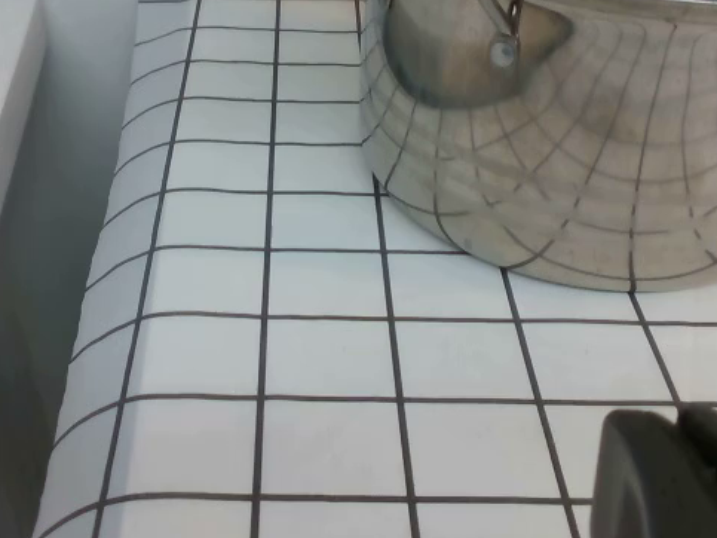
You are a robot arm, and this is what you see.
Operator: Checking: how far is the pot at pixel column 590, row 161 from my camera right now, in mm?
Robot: ~328mm
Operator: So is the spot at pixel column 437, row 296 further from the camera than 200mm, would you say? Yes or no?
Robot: yes
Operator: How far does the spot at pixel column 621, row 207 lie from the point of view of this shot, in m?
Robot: ~0.340m
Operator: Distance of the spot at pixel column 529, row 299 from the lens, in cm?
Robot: ~36.3cm
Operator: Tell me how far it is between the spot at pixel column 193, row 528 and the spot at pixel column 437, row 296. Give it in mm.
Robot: ~137mm
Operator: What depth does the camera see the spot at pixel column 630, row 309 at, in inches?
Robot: ~14.3in
